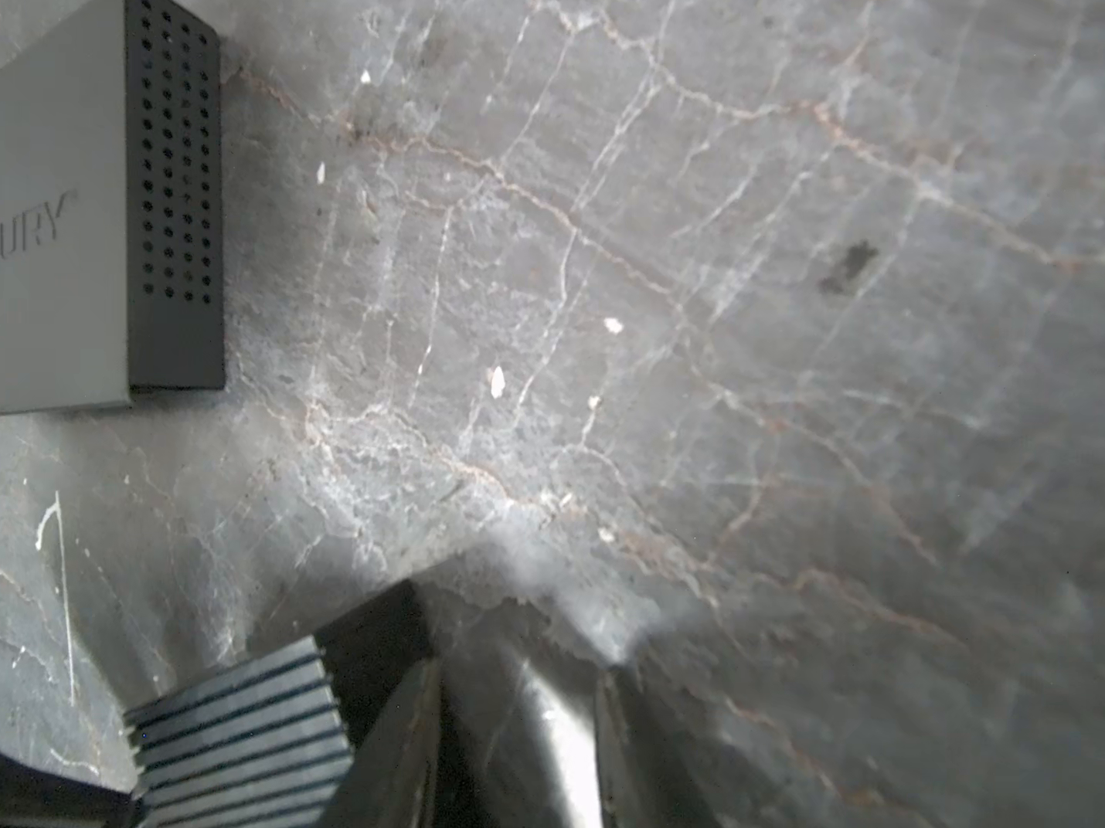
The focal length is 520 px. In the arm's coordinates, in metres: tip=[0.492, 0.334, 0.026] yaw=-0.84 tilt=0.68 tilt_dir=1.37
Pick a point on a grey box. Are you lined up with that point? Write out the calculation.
Grey box: at (17, 249)
Spot straight below the gripper: (536, 664)
Error right in the picture ~ -0.159 m
Error up in the picture ~ 0.094 m
Picture right, in the arm's axes = (cos(yaw), sin(yaw)) = (cos(-0.84), sin(-0.84)) = (0.667, -0.745)
Picture up, in the arm's axes = (-sin(yaw), cos(yaw)) = (0.745, 0.667)
Move = error right * picture right + error up * picture up = -0.159 * (0.667, -0.745) + 0.094 * (0.745, 0.667) = (-0.036, 0.181) m
New position = tip + move = (0.492, 0.334) + (-0.036, 0.181) = (0.456, 0.515) m
Distance to move = sqrt((-0.036)**2 + 0.181**2) = 0.185 m
Lined up (within 0.02 m)? 0.185 >= 0.02, so no
